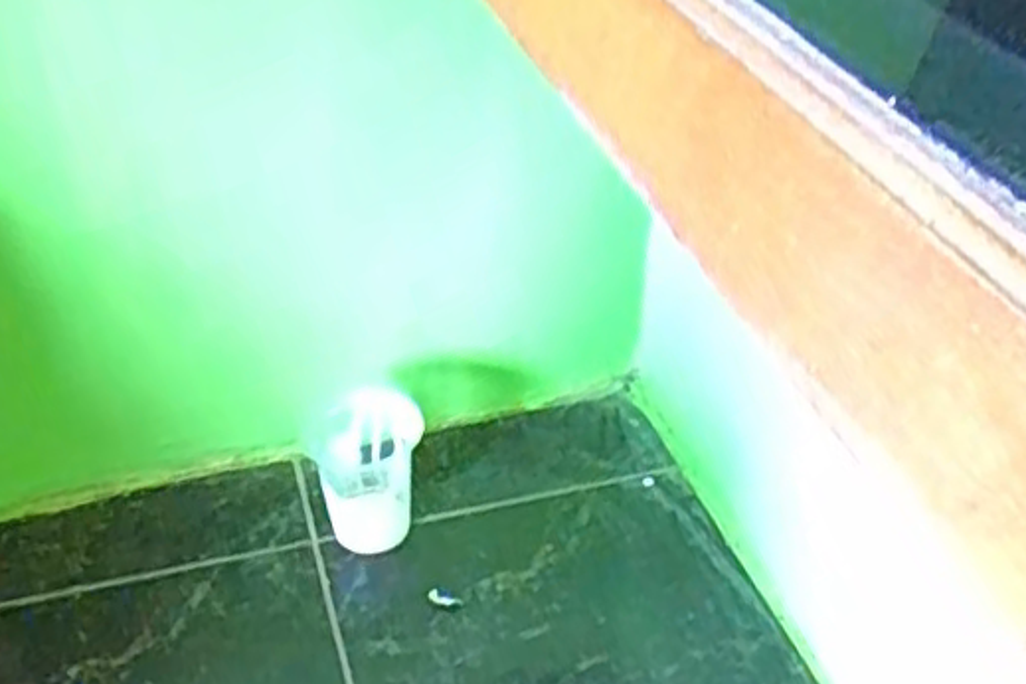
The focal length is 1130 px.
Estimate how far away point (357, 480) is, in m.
0.81
